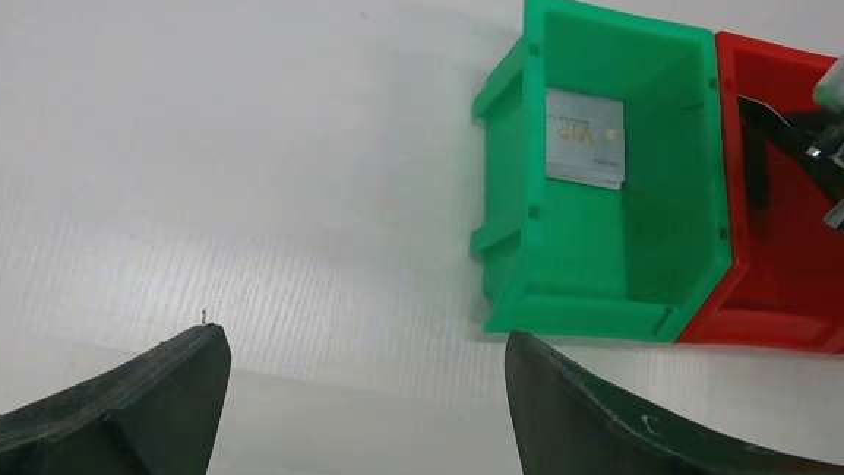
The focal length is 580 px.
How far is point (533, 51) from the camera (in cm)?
29.9
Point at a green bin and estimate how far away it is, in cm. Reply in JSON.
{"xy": [582, 260], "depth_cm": 36.8}
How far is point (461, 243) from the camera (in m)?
0.355
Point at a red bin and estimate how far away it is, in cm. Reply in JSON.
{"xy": [780, 294], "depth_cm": 39.5}
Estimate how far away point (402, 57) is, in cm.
37.1
